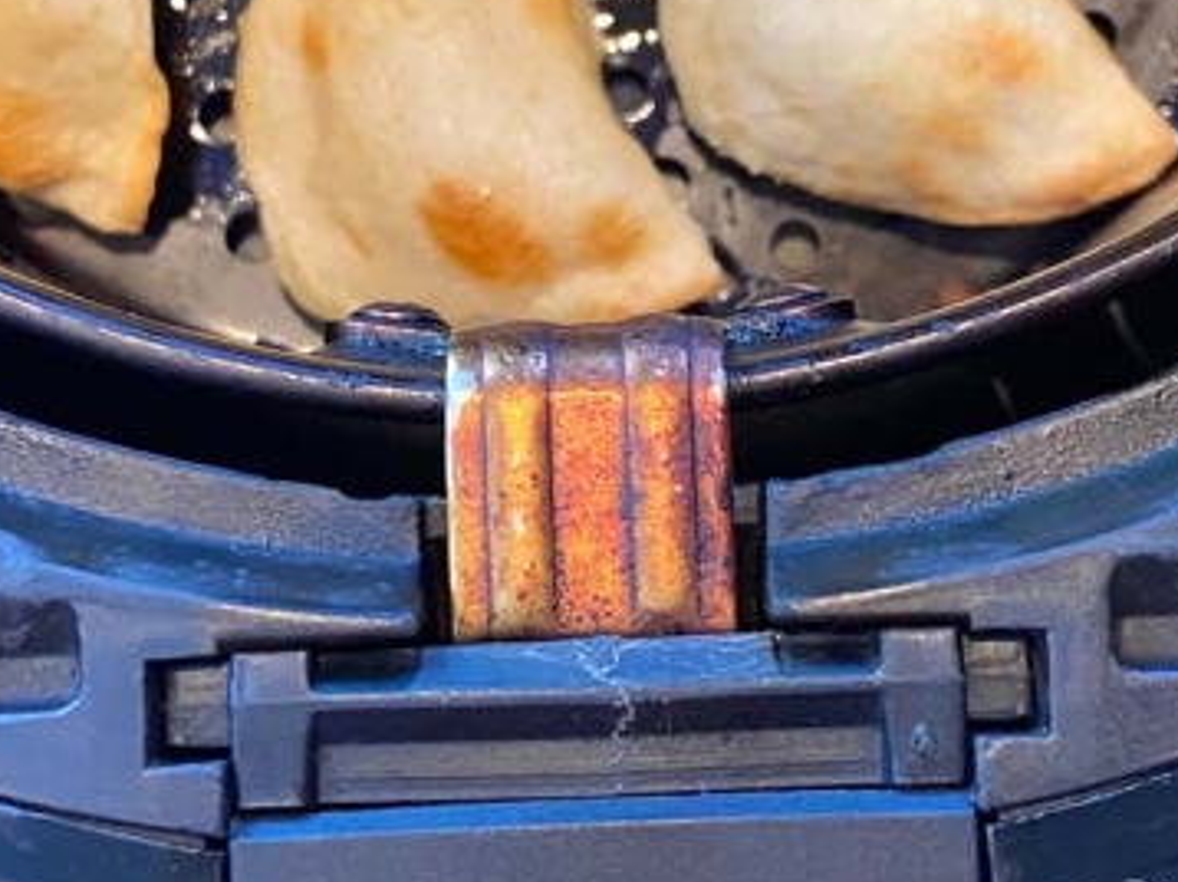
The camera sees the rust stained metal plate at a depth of 0.277 meters.
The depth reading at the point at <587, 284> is 0.387 meters.
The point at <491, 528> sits 0.276 meters from the camera.
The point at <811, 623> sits 0.273 meters from the camera.
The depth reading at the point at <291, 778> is 0.265 meters.
